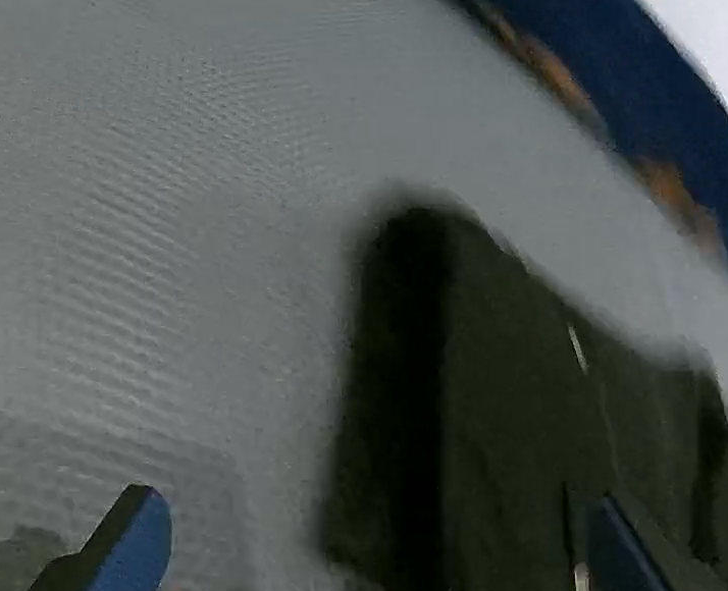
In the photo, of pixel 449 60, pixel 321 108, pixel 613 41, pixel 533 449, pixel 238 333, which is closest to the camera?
pixel 238 333

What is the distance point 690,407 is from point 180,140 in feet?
1.248

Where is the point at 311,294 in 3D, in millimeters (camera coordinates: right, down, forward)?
(-21, 0, 245)

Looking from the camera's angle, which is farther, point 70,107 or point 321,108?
point 321,108

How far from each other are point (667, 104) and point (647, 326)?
238mm

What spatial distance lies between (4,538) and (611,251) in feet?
1.487

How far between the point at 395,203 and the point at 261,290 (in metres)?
0.105

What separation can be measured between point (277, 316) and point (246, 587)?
9.8 cm

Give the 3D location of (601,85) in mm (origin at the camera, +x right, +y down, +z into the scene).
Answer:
(214, -193, 517)

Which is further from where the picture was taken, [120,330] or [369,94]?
[369,94]

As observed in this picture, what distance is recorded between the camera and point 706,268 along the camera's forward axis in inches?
25.75

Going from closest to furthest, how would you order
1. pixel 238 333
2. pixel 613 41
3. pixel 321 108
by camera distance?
pixel 238 333
pixel 321 108
pixel 613 41

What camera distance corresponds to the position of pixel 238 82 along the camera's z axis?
275 millimetres

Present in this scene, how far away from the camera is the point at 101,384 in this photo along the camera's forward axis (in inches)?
6.87

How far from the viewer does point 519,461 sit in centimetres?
24.5

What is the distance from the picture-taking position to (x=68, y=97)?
0.210 m

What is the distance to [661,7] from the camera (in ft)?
1.782

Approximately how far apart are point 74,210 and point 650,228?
53.4cm

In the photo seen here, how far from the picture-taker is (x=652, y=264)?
52.3 centimetres

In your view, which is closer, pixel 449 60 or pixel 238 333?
pixel 238 333

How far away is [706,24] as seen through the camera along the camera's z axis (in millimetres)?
546

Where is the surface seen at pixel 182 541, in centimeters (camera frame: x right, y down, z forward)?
(-5.4, 7.2, 16.8)

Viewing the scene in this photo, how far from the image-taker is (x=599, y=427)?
30.4cm
